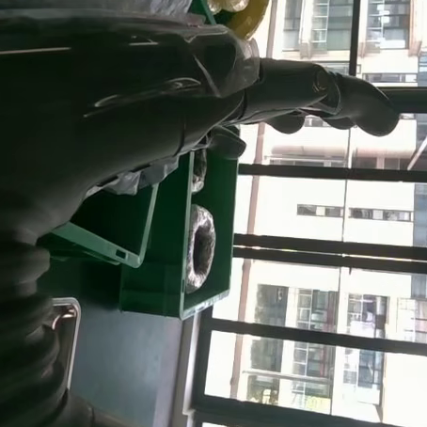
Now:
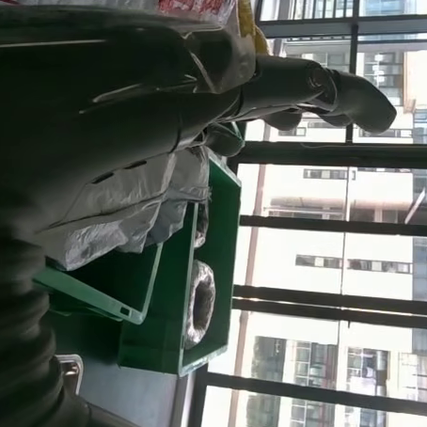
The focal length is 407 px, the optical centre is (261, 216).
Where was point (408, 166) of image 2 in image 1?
[412, 110]
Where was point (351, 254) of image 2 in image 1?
[352, 203]
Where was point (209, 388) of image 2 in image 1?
[214, 333]
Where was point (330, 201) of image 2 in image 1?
[332, 150]
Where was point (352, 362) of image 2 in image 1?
[352, 307]
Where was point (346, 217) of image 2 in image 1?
[348, 165]
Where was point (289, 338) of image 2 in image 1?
[291, 285]
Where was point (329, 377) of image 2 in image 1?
[330, 322]
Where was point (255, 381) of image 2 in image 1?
[258, 326]
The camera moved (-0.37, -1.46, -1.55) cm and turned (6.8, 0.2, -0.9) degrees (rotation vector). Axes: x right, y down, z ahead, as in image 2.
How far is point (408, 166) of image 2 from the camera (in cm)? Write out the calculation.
Same point in image 1: (412, 110)
Lens distortion: small
Corrected for the turn = (412, 110) rotated by (-6.8, -0.2, 0.9) degrees = (408, 163)
Disparity in y = 163 - 166 = -3 px, too small to triangulate
Estimated depth ≈ 252.7 cm
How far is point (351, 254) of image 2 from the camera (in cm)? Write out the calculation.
Same point in image 1: (352, 203)
Lens distortion: small
Corrected for the turn = (352, 203) rotated by (-6.8, -0.2, 0.9) degrees = (351, 253)
Disparity in y = 253 - 254 = -1 px, too small to triangulate
Estimated depth ≈ 239.0 cm
